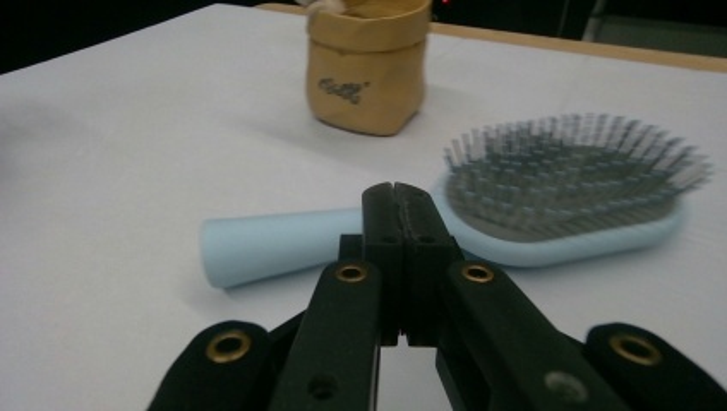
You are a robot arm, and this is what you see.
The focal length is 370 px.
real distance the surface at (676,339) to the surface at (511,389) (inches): 5.3
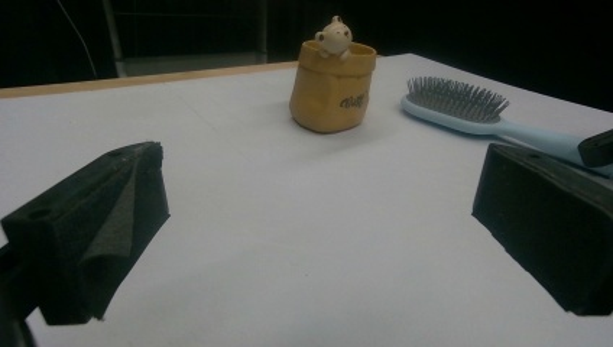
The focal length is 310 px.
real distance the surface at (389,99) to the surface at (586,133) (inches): 9.6
